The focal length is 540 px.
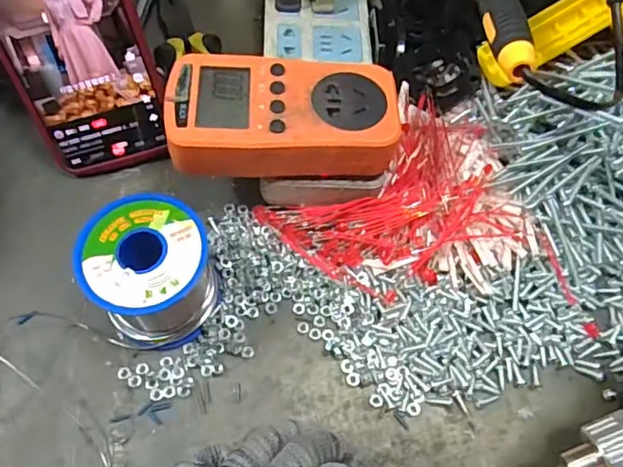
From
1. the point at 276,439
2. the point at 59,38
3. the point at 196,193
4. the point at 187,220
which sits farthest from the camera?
the point at 196,193

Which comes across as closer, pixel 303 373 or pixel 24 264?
pixel 303 373

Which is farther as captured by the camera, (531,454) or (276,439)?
(531,454)

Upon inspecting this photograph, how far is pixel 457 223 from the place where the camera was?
1.092ft

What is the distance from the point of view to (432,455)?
0.290 metres

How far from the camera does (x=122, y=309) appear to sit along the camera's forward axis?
259 millimetres

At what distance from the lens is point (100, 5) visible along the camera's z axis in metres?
0.309

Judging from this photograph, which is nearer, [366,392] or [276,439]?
[276,439]

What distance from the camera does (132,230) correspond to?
27.8 cm

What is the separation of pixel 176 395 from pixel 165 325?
1.52 inches

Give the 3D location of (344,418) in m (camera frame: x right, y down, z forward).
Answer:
(0.018, 0.101, 0.297)

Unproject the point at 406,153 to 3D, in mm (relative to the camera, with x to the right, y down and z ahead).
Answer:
(60, -51, 346)

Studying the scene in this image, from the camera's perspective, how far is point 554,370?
0.312 meters

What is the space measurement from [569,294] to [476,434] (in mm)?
101

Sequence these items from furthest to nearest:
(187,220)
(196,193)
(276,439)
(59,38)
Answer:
1. (196,193)
2. (59,38)
3. (187,220)
4. (276,439)

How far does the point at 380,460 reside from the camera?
0.288 meters

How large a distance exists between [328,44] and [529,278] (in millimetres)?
204

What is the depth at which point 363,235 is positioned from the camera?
331mm

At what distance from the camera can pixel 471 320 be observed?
0.320 meters

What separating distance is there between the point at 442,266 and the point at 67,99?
25.2 cm

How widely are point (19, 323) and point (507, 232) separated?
0.970 ft

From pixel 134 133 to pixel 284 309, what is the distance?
0.155 meters

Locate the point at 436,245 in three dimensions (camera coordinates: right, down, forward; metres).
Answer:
(0.074, 0.007, 0.328)
